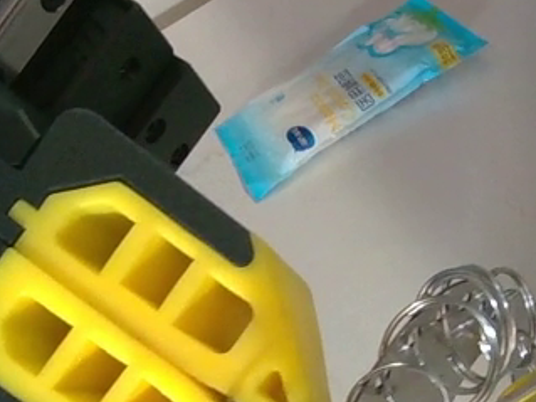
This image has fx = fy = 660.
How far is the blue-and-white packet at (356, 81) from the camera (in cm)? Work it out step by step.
True size ≈ 17.4 cm
Edges: (236, 163), (451, 17)
Size in the image = √((451 − 236)² + (163 − 17)²) = 260 px
Distance from the camera = focal length × true size ÷ size in the image = 660 × 17.4 ÷ 260 = 44.2 cm
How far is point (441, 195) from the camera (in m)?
0.377
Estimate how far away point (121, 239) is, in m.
0.116
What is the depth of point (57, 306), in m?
0.108
